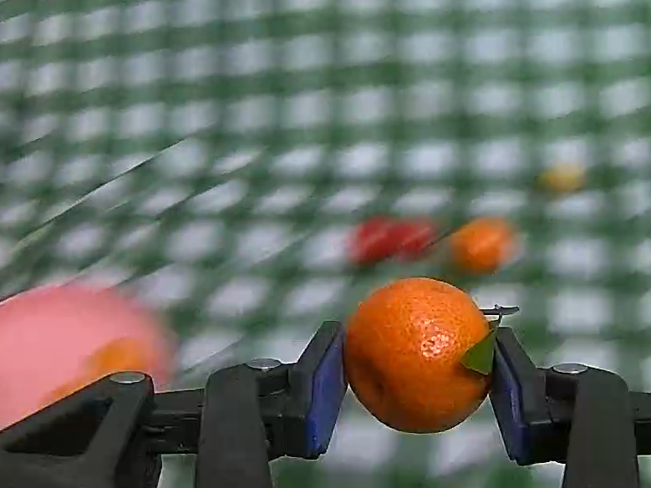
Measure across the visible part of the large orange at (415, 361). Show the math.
True size ≈ 3.4 cm
Edge pixels: (415, 432), (417, 278)
Apparent size = √((417 - 415)² + (432 - 278)²) = 154 px
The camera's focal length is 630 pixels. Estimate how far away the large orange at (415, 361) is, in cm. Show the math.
Depth = focal length · true size / apparent size = 630 · 3.4 / 154 = 13.9 cm
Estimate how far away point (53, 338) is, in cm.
39.1
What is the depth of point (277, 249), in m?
0.48
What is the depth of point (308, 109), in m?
0.60
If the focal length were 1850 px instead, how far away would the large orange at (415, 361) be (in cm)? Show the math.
Depth = focal length · true size / apparent size = 1850 · 3.4 / 154 = 40.8 cm
